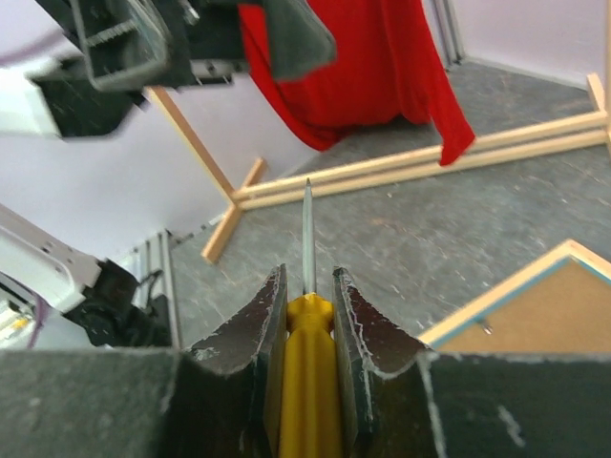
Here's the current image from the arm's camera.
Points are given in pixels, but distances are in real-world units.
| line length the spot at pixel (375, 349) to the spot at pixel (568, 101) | 66.7 cm |
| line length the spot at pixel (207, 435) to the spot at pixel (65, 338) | 84.1 cm |
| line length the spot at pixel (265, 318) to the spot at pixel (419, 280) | 42.1 cm |
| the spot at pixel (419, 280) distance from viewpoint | 48.8 cm |
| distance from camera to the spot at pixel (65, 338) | 74.8 cm |
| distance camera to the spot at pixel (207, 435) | 4.2 cm |
